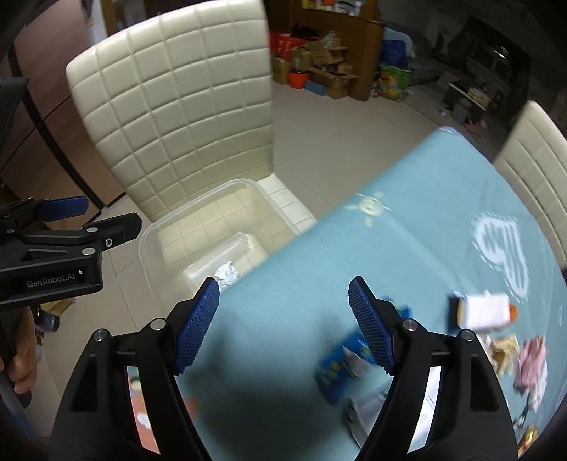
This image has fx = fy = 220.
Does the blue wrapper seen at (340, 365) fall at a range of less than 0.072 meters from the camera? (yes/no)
No
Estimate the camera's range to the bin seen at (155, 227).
0.366 meters
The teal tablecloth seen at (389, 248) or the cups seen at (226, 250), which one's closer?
The teal tablecloth
